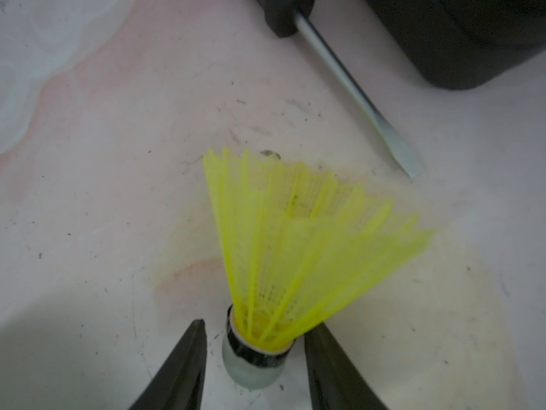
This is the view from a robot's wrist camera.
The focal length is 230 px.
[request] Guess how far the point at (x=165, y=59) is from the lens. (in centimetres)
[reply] About 11.4 cm.
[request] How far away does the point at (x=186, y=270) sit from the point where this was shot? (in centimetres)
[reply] About 11.0 cm.
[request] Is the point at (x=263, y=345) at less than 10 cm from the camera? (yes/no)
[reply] Yes.
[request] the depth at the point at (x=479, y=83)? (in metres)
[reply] About 0.083 m.
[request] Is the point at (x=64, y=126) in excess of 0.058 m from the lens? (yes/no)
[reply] Yes.
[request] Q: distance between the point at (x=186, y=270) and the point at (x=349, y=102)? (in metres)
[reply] About 0.103 m.
